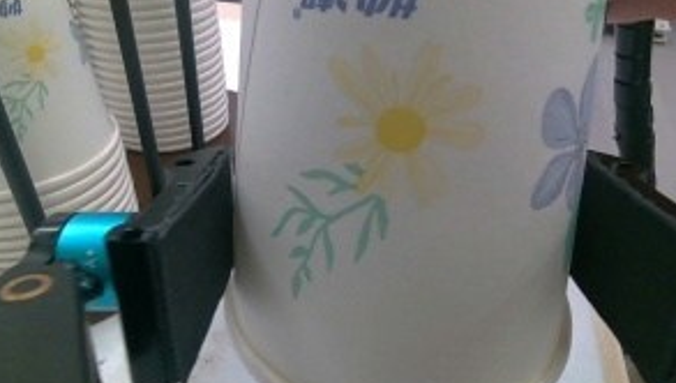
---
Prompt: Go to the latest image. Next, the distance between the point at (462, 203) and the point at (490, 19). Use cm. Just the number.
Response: 2.6

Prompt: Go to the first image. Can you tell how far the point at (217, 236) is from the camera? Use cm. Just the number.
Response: 9.3

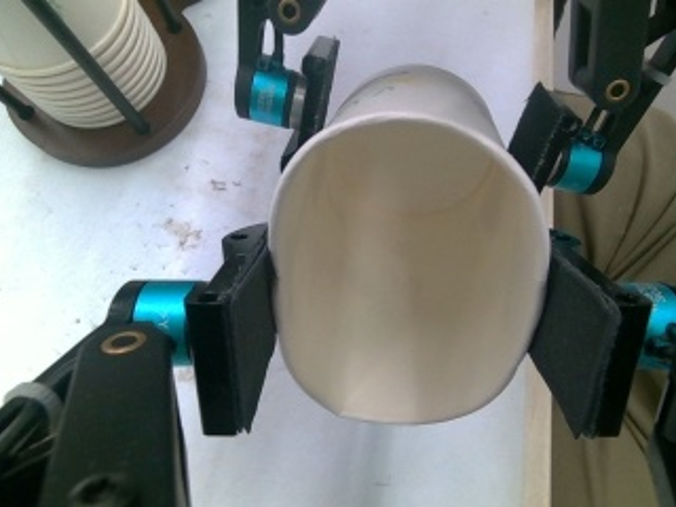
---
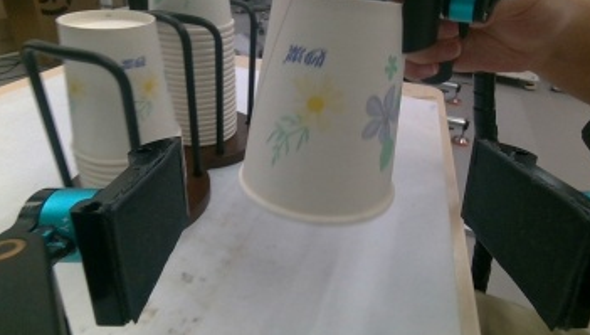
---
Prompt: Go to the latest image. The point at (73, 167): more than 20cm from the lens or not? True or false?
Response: true

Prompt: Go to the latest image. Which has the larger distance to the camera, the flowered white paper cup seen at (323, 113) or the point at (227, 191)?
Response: point at (227, 191)

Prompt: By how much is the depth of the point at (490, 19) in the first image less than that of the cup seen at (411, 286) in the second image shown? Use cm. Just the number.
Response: 6.4

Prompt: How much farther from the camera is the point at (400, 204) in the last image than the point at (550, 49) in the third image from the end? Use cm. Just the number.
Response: 23.6

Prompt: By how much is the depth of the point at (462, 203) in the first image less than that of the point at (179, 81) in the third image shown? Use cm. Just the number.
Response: 19.5

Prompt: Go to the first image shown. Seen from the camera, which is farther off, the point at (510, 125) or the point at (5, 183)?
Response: point at (5, 183)

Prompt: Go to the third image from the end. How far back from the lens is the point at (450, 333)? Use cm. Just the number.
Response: 7.9

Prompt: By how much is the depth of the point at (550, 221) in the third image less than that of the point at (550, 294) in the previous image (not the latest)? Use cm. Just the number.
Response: 2.3

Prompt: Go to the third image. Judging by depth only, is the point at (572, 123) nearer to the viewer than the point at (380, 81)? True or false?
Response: false

